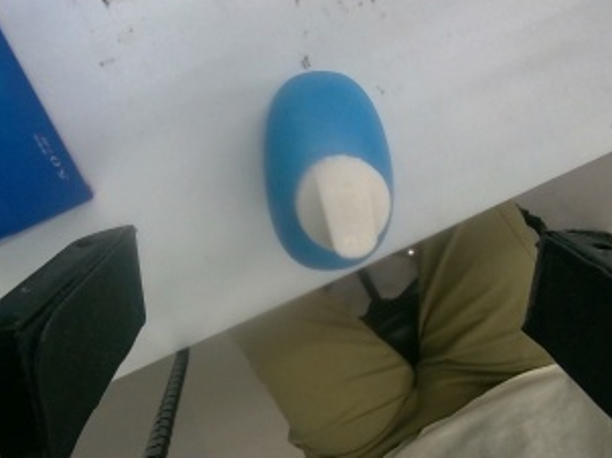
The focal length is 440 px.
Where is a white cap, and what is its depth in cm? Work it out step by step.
Position in the image: (345, 195)
Edge pixels: (301, 182), (384, 224)
Span in pixels = sqrt((384 - 301)^2 + (224 - 182)^2) = 93 px
Actual span ≈ 3.2 cm
Depth = focal length * actual span / span in pixels = 440 * 3.2 / 93 = 15.1 cm
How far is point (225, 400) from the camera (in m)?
1.074
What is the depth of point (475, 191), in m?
0.354
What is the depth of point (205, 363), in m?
1.048
